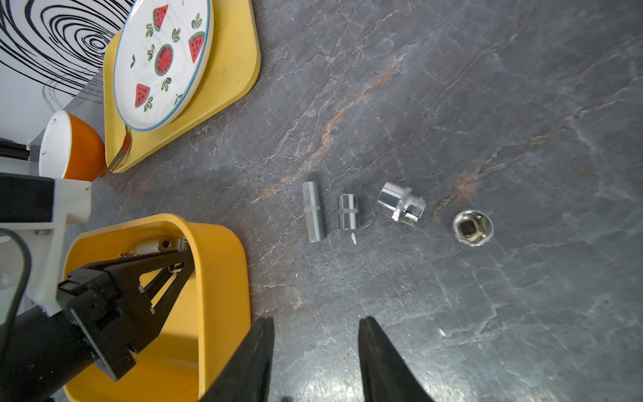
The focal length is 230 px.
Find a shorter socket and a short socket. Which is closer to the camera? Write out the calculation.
Shorter socket: at (347, 200), depth ≈ 17.3 cm
Short socket: at (398, 204), depth ≈ 14.7 cm
Compare the depths: 14.7 < 17.3
Closer: short socket
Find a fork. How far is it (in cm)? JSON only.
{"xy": [126, 145], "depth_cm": 34.4}
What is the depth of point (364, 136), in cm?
18.6
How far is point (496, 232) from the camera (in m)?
0.142
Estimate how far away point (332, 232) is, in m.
0.192
